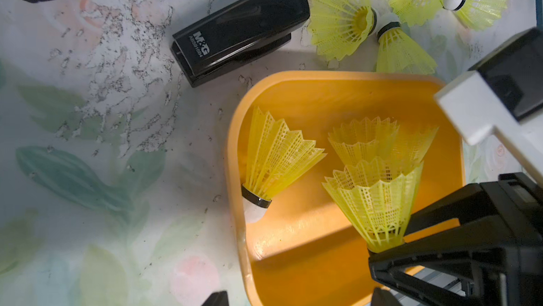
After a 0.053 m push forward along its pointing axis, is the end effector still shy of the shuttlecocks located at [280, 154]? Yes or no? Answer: yes
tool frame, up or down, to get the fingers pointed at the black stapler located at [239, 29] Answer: Go up.
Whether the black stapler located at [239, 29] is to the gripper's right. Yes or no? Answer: no
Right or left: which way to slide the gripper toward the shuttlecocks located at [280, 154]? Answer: It's left for the shuttlecocks located at [280, 154].
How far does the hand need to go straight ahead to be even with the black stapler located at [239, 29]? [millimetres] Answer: That'd be 122 mm.
